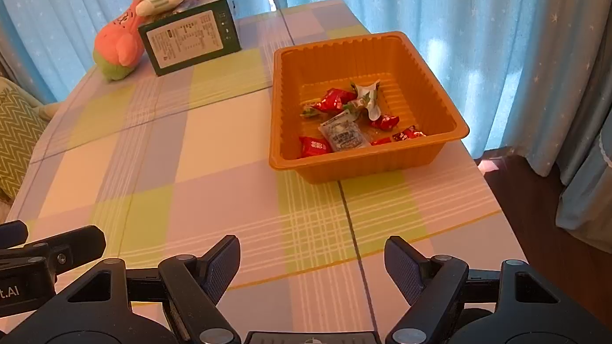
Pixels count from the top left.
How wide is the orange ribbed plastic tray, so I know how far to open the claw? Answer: Roughly 0.215 m
